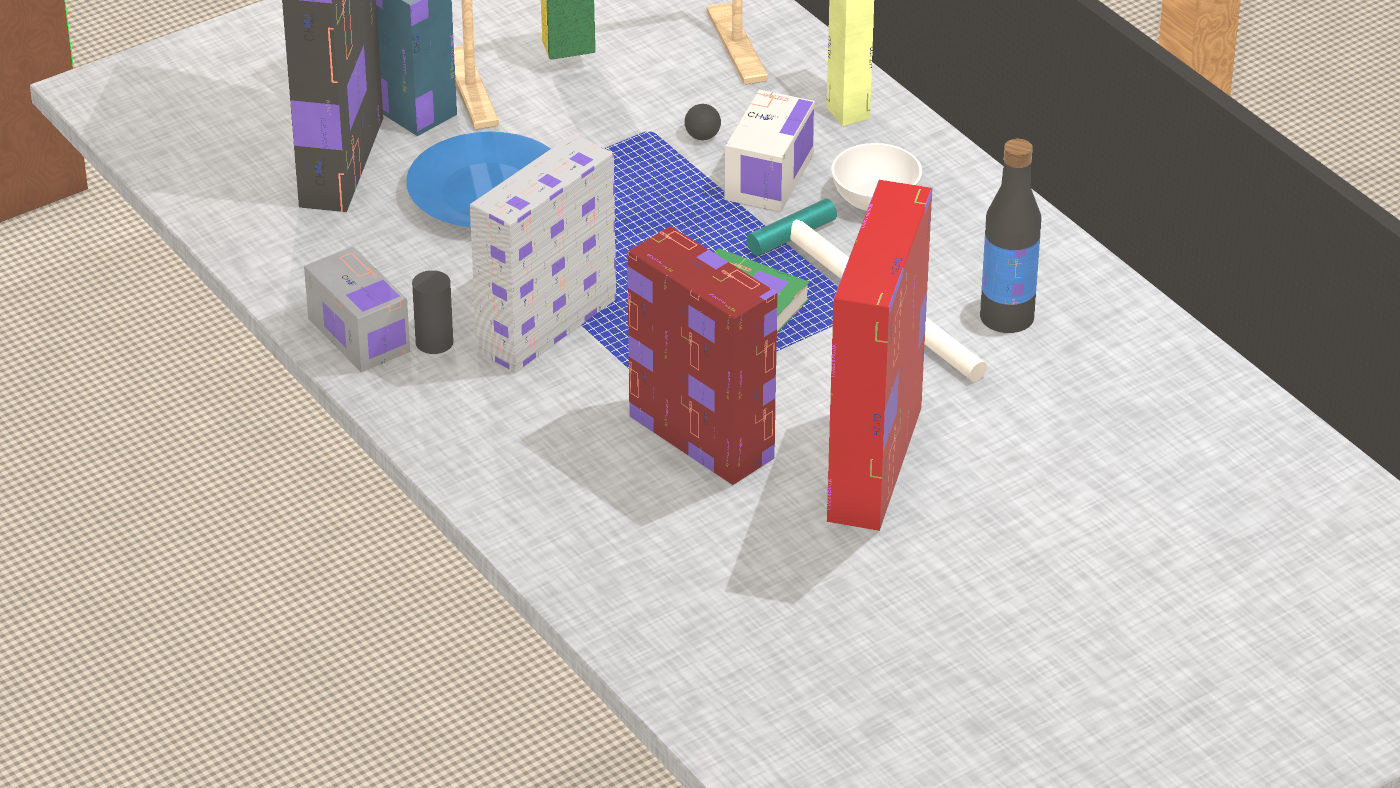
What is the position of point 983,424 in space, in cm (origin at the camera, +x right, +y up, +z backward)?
(30.3, -3.3, -410.9)

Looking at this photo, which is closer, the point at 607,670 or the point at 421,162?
the point at 607,670

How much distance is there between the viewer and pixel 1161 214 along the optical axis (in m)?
4.34

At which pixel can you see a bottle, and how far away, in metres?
(1011, 246), 4.152 metres

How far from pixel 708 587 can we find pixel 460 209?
0.69 m

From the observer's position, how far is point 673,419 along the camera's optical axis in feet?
13.30

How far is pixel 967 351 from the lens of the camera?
416.3 centimetres

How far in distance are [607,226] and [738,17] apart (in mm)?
522

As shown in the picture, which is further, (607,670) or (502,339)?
(502,339)

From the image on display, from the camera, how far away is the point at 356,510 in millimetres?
5258

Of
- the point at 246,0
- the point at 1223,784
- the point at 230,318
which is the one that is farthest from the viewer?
the point at 246,0

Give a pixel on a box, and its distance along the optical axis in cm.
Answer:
(769, 150), 435.6 cm

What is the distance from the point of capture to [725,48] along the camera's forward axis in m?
4.65

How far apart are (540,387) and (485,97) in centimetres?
53.0

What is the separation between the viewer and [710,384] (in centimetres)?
397.3

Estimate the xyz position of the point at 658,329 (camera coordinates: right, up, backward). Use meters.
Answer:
(-0.043, 0.067, -3.998)

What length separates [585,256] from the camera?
4185 millimetres

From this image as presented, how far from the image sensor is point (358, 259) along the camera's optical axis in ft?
13.80

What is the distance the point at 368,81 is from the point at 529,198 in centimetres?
43.8
